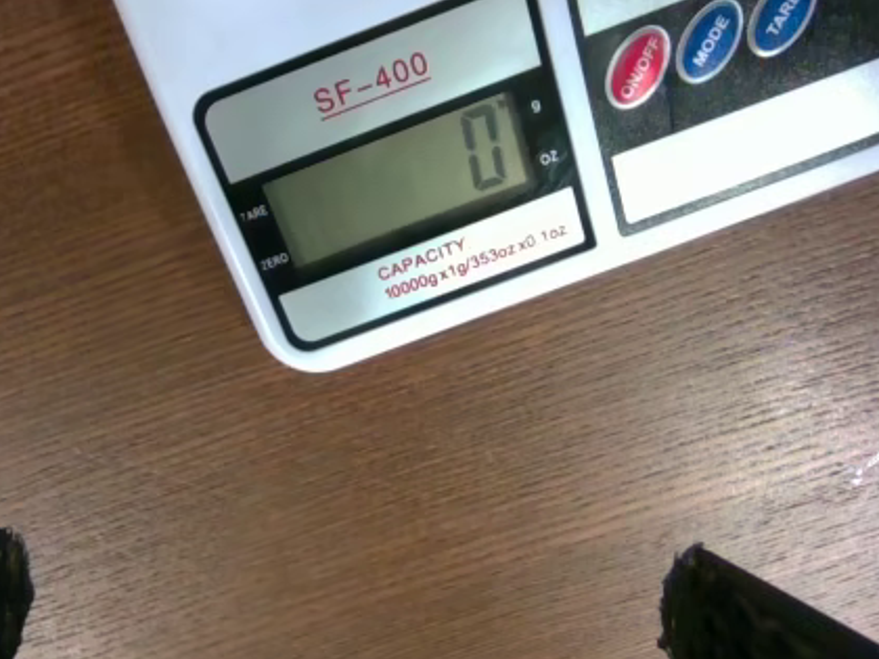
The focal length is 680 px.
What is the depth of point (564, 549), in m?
0.18
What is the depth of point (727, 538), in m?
0.18
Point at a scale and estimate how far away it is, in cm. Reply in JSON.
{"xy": [467, 130], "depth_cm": 13.6}
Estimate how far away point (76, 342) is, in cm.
16.4
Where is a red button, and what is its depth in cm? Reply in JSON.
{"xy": [639, 65], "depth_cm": 13.3}
